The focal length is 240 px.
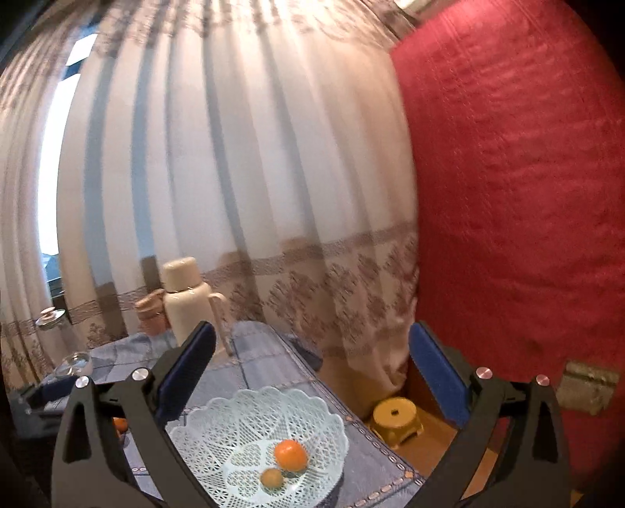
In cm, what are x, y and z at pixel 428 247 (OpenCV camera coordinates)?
(52.1, -3.7, 96.5)

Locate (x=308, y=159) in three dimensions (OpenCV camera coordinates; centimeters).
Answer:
(-0.3, -33.6, 78.9)

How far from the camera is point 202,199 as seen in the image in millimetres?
684

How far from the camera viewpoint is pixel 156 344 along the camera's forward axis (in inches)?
21.67

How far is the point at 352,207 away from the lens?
0.86 m

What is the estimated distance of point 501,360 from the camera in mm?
586

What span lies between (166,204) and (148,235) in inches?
4.68

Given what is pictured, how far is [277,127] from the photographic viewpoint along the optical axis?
2.505ft

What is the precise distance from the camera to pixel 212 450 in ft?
0.72

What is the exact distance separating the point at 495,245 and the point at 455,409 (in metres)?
0.84

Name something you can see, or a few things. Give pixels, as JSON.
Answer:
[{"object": "pale lace basket", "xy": [327, 420]}, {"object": "smaller tan fruit", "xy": [271, 477]}]

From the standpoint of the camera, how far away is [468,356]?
732mm

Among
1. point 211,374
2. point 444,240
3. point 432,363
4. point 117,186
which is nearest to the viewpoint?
point 432,363

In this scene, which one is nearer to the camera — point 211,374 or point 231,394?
point 231,394

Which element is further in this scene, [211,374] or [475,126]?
[475,126]

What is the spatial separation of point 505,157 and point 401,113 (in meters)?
0.62

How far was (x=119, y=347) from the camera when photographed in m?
0.51

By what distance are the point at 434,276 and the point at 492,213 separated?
381 mm
